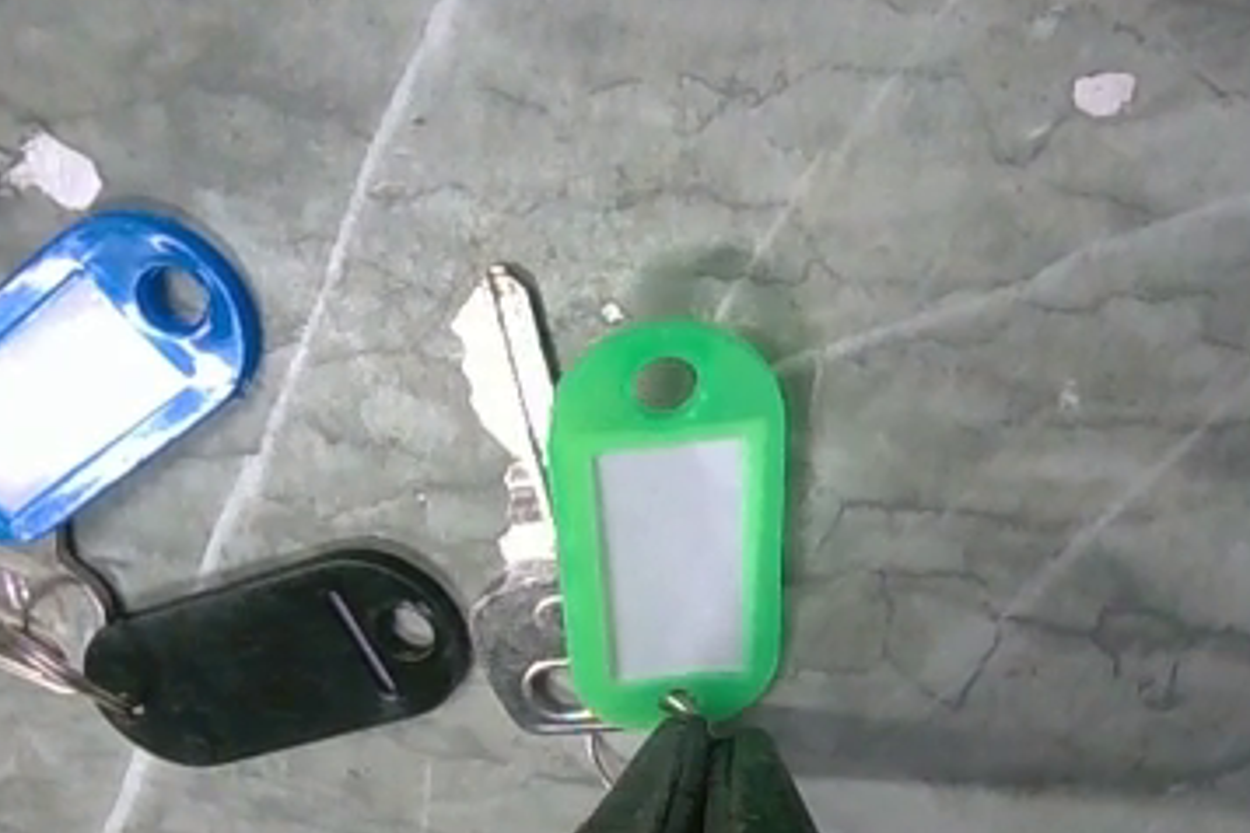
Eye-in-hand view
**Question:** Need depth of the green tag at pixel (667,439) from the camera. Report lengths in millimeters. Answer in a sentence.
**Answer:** I'd estimate 128 mm.

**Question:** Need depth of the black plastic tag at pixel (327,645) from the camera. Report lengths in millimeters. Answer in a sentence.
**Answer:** I'd estimate 154 mm.

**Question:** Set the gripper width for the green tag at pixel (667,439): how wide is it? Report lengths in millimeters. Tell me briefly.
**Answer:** Approximately 22 mm.

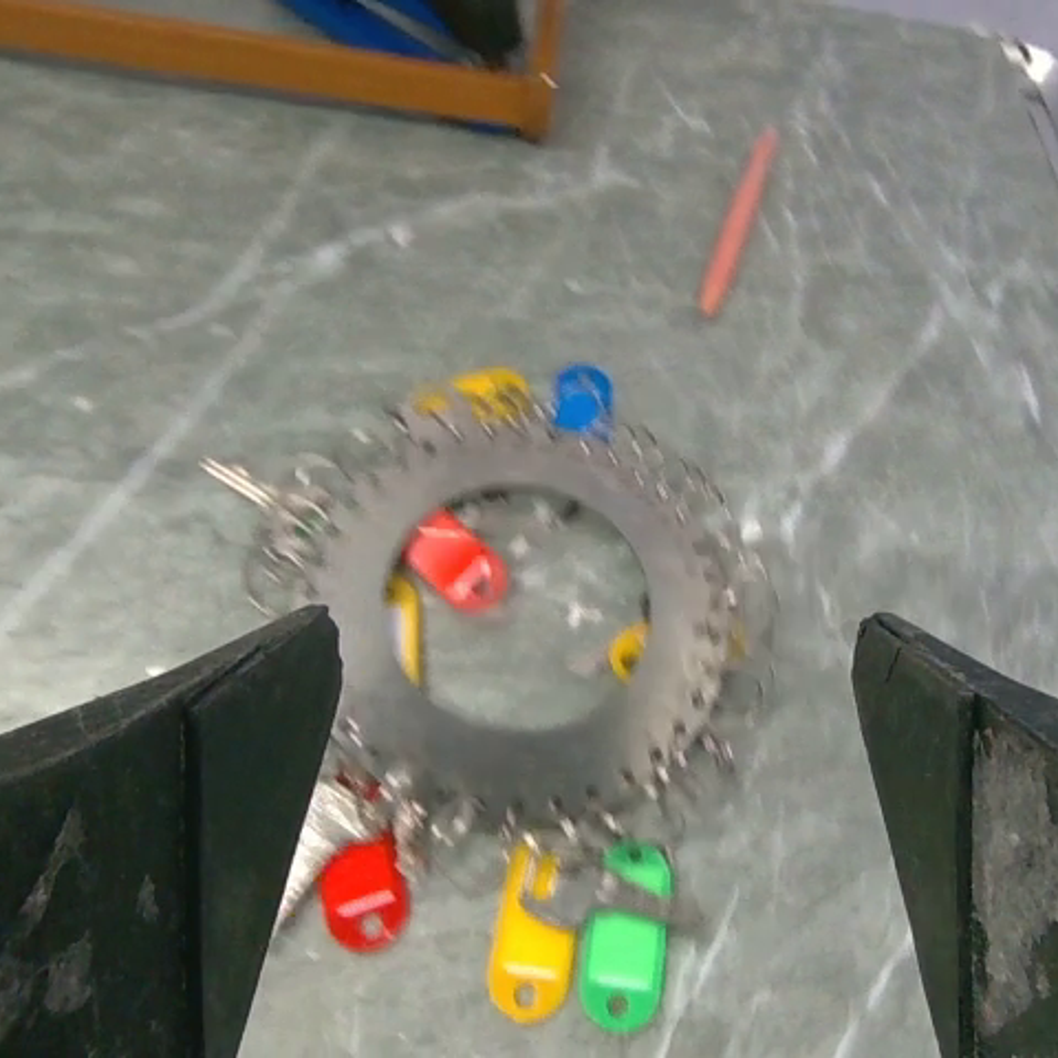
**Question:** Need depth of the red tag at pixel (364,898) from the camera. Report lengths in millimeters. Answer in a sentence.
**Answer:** I'd estimate 237 mm.

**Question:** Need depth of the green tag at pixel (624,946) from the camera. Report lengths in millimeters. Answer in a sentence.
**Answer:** I'd estimate 240 mm.

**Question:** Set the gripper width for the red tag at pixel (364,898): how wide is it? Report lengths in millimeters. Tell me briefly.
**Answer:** Approximately 22 mm.

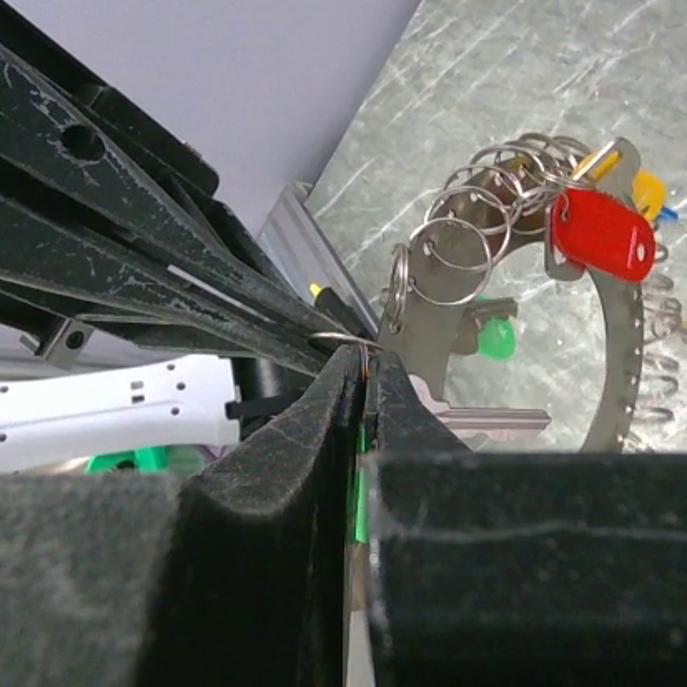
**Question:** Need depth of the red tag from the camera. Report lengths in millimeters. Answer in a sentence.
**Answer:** I'd estimate 186 mm.

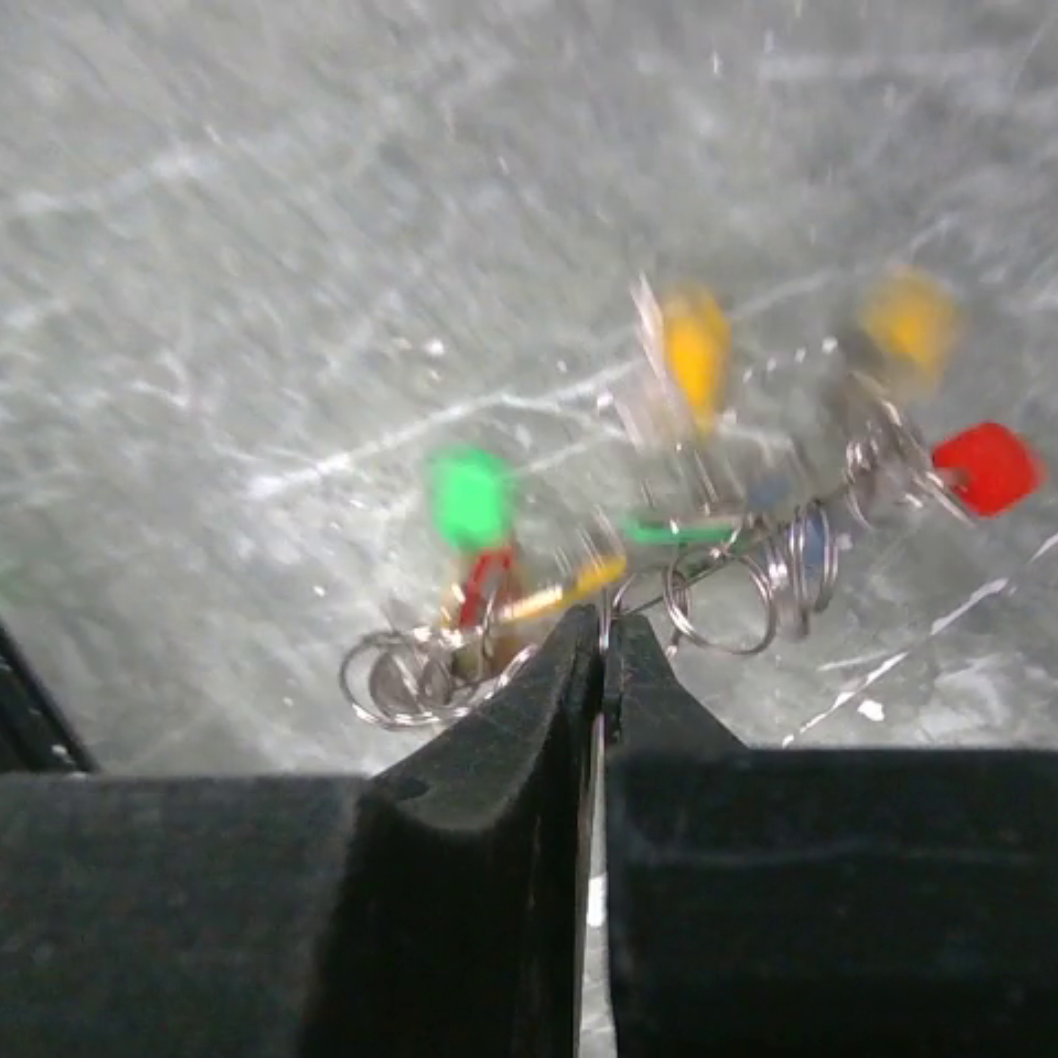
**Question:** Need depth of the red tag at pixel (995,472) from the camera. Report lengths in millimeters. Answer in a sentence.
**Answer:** I'd estimate 297 mm.

